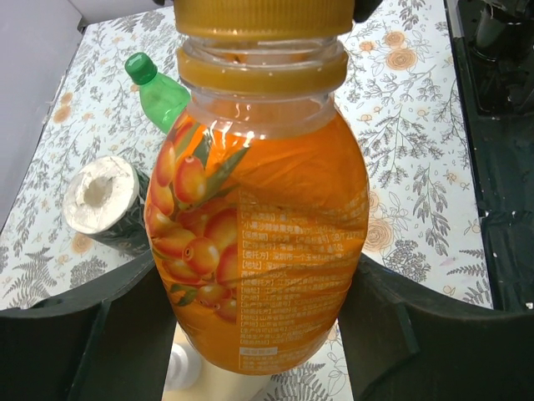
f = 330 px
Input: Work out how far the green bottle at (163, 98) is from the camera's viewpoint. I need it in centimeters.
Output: The depth is 38.9cm.
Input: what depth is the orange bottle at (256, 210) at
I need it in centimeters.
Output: About 7.8cm from the camera.
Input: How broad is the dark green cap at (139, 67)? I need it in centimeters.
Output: I'd put it at 2.9cm.
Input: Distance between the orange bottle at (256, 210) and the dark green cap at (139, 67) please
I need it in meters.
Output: Roughly 0.340m.
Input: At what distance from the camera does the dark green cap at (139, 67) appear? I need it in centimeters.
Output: 35.4cm or so.
